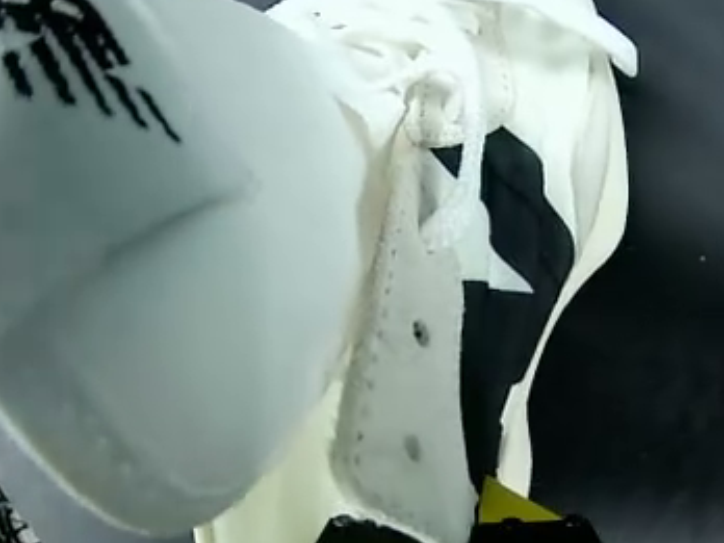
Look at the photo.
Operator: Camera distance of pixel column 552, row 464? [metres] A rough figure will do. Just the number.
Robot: 0.15
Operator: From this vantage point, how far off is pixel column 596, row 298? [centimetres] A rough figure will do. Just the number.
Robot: 14
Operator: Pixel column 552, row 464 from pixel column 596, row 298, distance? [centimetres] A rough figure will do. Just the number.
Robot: 7
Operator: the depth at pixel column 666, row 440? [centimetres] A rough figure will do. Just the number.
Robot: 13
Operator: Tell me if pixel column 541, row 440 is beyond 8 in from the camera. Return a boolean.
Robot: false
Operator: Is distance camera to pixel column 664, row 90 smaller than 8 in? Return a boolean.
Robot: true
